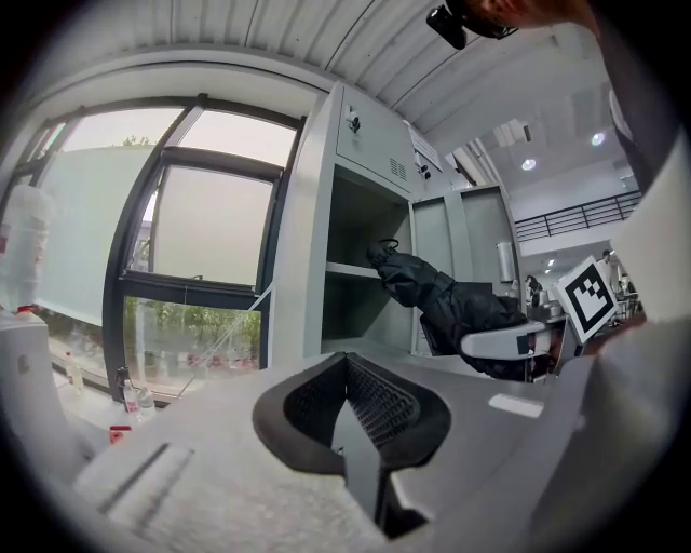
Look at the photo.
1. Compute the depth of the umbrella located at column 455, row 302 in camera coordinates. Measure in centimeters. A rough figure will do.
17
2. Measure how far the locker located at column 355, row 270 and the umbrella located at column 455, row 302 are from each other. Measure in centimeters. A rough figure will do.
24
3. camera to the surface at column 410, row 220 distance pls
Measure in centimeters. A rough figure will do.
43
4. From where the camera sits, does the surface at column 411, row 302 lie nearer than the locker located at column 355, row 270? Yes or no?
yes
5. If I'm looking through this camera, how far away is the surface at column 242, row 190, in centimeters? A rough figure will do.
90
6. what is the distance from camera to the surface at column 273, row 134 minus the distance to the surface at column 419, row 314
Measure in centimeters. A rough figure will do.
63
7. depth check: the surface at column 433, row 306 beyond the surface at column 492, row 224? Yes or no?
no
